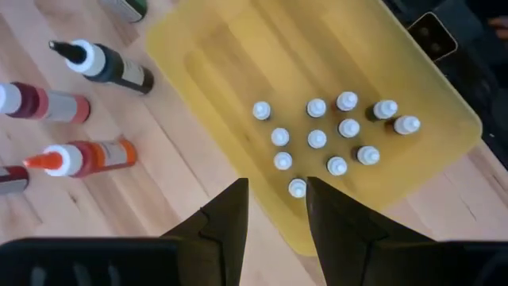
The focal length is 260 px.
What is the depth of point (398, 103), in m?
0.27
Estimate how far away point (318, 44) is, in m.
0.28
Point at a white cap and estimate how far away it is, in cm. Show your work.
Position in the image: (348, 128)
Endpoints: (342, 121), (356, 135)
Span in pixels = √((356 − 342)² + (135 − 121)²) = 20 px
Real span ≈ 1.8 cm
Distance = focal length × real span / span in pixels = 260 × 1.8 / 20 = 23.4 cm
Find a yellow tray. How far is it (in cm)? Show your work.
Position in the image: (282, 52)
Endpoints: (224, 150), (397, 22)
Span in pixels = √((397 − 224)² + (150 − 22)²) = 215 px
Real span ≈ 22.8 cm
Distance = focal length × real span / span in pixels = 260 × 22.8 / 215 = 27.6 cm
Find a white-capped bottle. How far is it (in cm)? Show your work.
Position in the image: (346, 102)
Endpoints: (336, 101), (357, 101)
Span in pixels = 357 − 336 = 21 px
Real span ≈ 1.9 cm
Distance = focal length × real span / span in pixels = 260 × 1.9 / 21 = 23.5 cm
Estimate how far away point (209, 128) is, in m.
0.30
